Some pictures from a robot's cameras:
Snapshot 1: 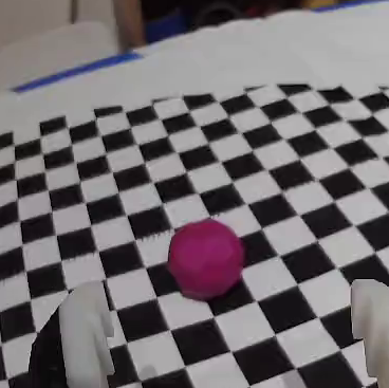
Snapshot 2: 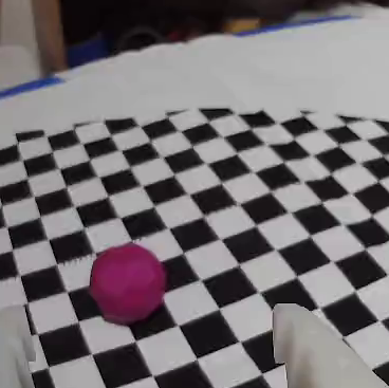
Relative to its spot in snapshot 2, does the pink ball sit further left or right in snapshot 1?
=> right
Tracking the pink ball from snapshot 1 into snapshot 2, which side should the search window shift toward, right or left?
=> left
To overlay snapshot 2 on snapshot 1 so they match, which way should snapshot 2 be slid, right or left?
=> right
